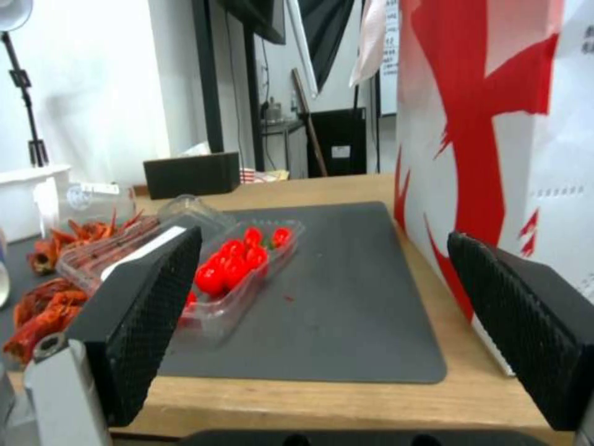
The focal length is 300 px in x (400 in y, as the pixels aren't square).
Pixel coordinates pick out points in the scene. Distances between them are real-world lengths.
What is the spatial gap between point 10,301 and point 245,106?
116.9 centimetres

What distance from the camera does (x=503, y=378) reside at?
213 mm

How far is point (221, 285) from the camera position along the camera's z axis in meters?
0.34

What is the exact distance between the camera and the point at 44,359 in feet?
0.21

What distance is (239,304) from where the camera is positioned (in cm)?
30.0

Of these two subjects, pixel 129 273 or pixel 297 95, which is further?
pixel 297 95

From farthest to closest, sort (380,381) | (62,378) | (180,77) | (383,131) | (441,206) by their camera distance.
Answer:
(383,131) > (180,77) > (441,206) > (380,381) > (62,378)

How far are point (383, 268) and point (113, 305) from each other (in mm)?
322

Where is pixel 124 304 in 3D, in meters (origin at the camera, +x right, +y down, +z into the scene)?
(-0.045, 0.016, 0.078)

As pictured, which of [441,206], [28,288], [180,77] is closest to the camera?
[441,206]

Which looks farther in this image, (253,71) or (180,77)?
(253,71)

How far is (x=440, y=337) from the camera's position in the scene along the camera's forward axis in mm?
253

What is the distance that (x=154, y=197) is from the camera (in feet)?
2.63

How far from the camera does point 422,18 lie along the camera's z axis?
0.30 meters

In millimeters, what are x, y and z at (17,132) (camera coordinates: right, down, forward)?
(-866, -214, 913)

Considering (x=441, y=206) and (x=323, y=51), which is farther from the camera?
(x=323, y=51)

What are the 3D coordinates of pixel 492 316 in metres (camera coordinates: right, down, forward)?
(0.064, 0.023, 0.098)

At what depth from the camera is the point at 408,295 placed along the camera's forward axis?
12.23 inches

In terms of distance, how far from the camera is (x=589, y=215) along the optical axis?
205mm

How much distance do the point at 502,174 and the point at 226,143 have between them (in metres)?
1.10

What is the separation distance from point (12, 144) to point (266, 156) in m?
1.21

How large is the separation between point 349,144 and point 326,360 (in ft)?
8.59

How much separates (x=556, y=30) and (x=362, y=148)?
8.594ft
